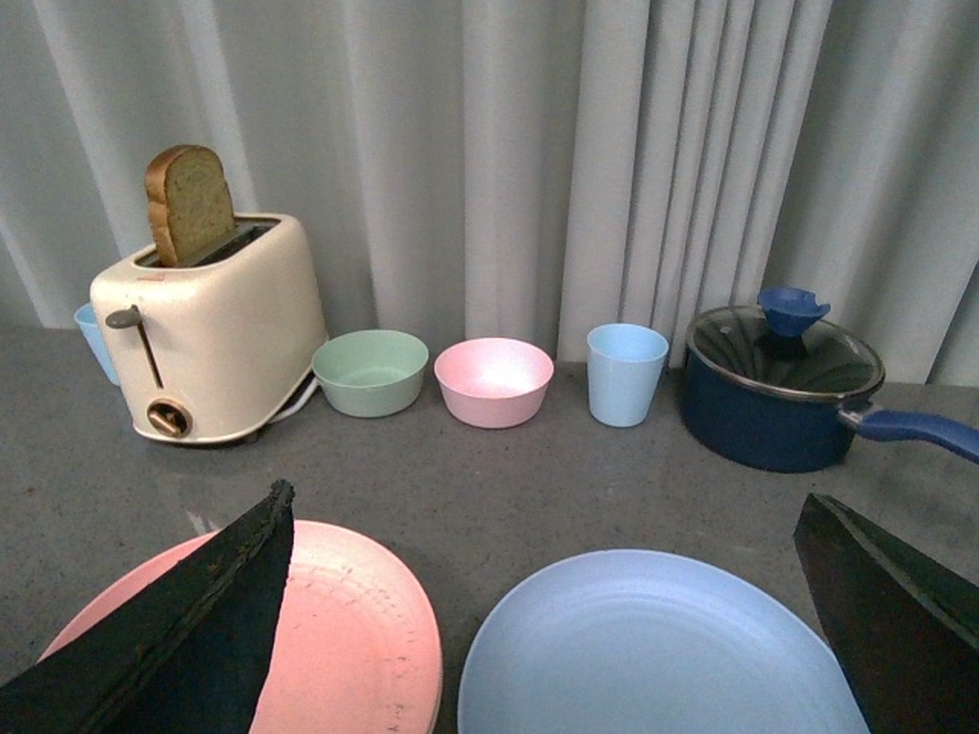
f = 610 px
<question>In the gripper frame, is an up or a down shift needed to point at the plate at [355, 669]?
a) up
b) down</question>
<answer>b</answer>
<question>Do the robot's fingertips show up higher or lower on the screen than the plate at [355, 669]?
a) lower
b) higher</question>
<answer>b</answer>
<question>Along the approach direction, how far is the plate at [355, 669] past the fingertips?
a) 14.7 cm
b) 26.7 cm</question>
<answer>a</answer>
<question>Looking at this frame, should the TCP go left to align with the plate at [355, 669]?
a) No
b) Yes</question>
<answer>b</answer>
